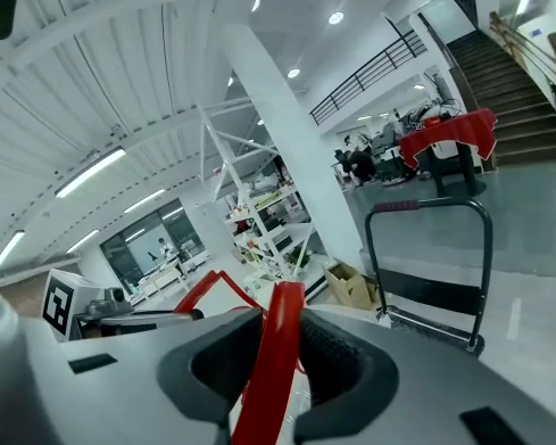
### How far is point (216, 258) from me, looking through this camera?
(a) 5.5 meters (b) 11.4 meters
(a)

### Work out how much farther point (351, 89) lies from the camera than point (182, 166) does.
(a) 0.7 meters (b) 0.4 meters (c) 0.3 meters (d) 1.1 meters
(d)

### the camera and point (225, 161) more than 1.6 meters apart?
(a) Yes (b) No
(b)

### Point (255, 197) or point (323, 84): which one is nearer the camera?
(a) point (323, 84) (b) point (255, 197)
(b)

